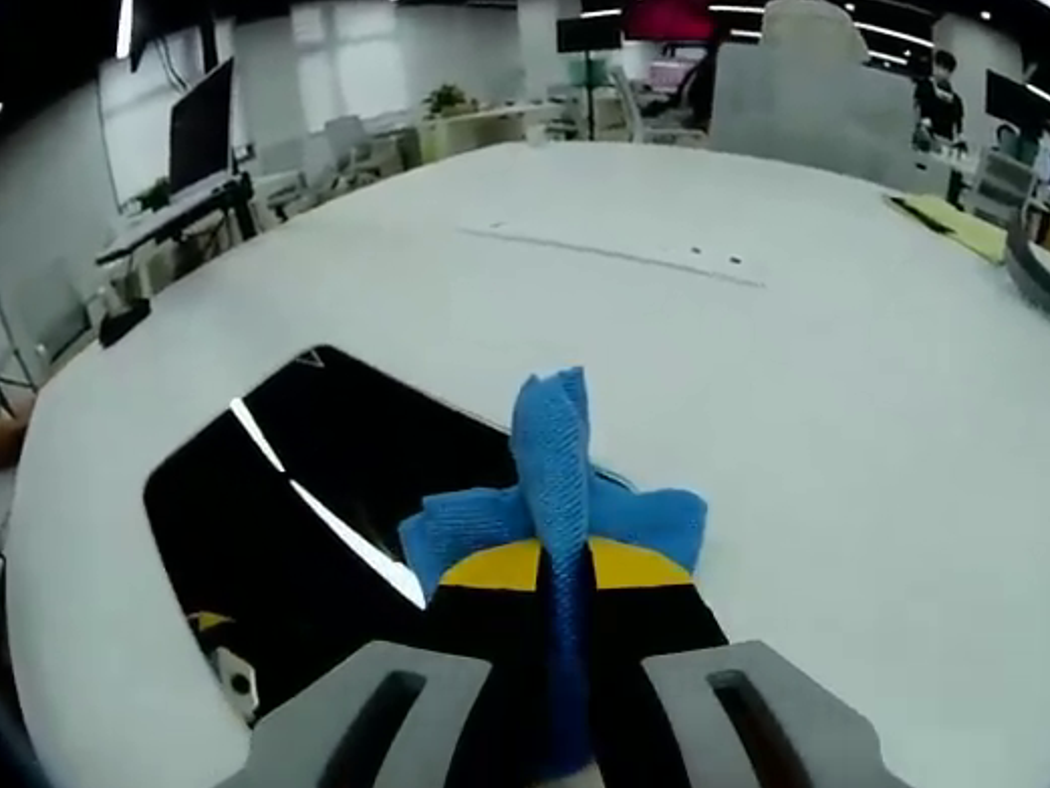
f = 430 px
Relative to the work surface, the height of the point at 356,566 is 0.0 inches.
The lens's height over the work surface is 5.2 inches.
